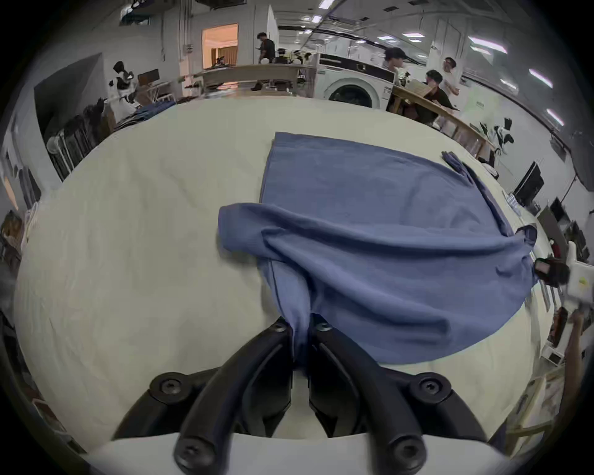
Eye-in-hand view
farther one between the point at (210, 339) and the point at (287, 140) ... the point at (287, 140)
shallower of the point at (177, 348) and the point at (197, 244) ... the point at (177, 348)
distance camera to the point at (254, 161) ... 8.9 inches
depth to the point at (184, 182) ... 7.5 inches
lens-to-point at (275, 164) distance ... 8.3 inches
